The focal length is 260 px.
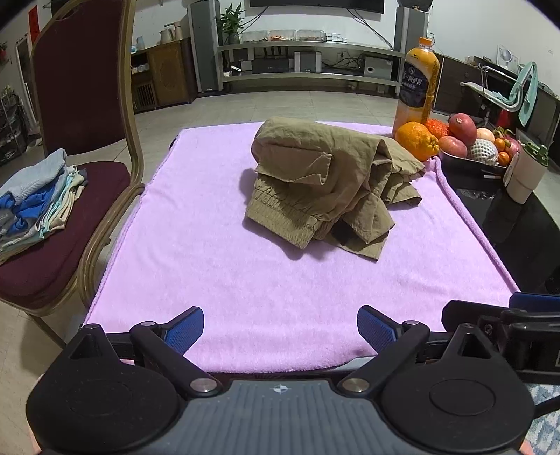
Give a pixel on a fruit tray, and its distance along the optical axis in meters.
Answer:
(471, 164), 0.480 meters

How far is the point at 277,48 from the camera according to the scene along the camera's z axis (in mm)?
1797

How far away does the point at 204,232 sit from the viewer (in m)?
0.383

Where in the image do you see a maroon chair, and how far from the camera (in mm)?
(100,189), 413 mm

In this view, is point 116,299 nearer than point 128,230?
Yes

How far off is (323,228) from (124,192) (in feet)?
1.296

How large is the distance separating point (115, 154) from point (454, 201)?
72.60 inches

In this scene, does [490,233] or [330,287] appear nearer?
[330,287]

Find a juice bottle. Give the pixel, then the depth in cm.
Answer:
(418, 88), 44.0 cm

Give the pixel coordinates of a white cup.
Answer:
(525,175)

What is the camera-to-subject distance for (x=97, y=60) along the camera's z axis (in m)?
0.351

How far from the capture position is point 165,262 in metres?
0.347

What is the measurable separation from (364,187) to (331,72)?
211.3 cm

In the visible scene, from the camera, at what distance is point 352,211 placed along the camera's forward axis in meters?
0.342

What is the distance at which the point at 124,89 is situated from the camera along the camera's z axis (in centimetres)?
40.5

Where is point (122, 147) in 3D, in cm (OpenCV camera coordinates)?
(-111.7, -70.3, 148.5)

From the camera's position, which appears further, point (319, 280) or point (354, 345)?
point (319, 280)

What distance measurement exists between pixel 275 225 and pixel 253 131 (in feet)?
1.209

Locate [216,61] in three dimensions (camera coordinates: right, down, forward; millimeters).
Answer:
(-556, -1595, 1775)

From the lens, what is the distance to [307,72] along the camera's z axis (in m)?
1.838

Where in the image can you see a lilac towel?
(245, 273)

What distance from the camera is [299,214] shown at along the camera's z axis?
0.348 metres
